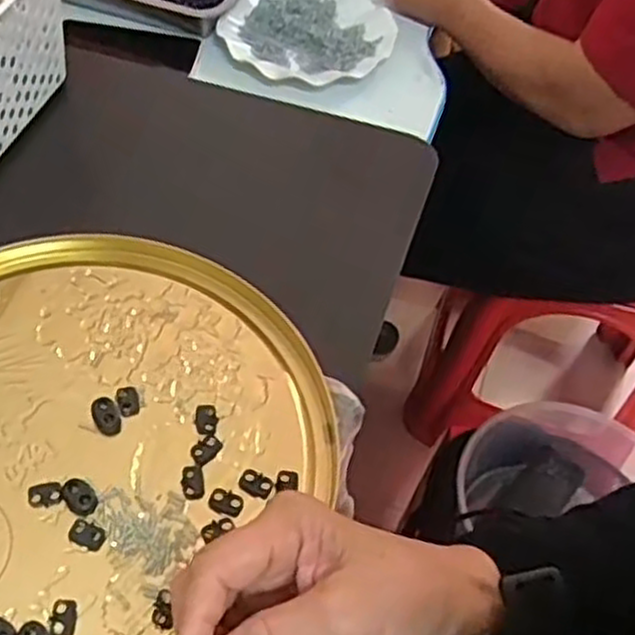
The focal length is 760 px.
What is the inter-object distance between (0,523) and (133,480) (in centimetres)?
7.4

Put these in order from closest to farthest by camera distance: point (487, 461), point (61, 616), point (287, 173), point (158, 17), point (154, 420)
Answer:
point (61, 616)
point (154, 420)
point (287, 173)
point (158, 17)
point (487, 461)

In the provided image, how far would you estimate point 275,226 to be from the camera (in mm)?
680

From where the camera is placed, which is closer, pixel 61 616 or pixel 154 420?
pixel 61 616

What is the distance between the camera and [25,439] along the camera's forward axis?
0.416 metres

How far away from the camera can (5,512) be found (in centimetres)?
38.9

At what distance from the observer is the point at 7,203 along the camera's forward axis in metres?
0.616

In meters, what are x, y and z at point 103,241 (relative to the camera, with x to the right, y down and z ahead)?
(-0.146, -0.050, 0.500)

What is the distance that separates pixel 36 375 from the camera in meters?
0.440

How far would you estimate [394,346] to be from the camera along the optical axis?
142.3 centimetres

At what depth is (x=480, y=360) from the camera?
117.5cm

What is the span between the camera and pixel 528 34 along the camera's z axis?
0.789 m

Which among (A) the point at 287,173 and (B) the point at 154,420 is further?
(A) the point at 287,173

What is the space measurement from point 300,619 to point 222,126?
461 mm

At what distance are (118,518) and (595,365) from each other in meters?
1.219

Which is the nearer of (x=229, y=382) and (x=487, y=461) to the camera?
(x=229, y=382)

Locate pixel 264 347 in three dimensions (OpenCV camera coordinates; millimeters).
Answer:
(-36, 20, 473)

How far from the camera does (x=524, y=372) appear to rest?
153.1 centimetres

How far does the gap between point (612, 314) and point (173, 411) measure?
2.465 feet

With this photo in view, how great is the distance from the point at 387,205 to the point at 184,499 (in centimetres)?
33.5

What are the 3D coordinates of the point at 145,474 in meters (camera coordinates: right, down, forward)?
(-0.098, 0.089, 0.413)

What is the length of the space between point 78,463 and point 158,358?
8.2 centimetres

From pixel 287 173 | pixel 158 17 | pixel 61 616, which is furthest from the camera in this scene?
pixel 158 17
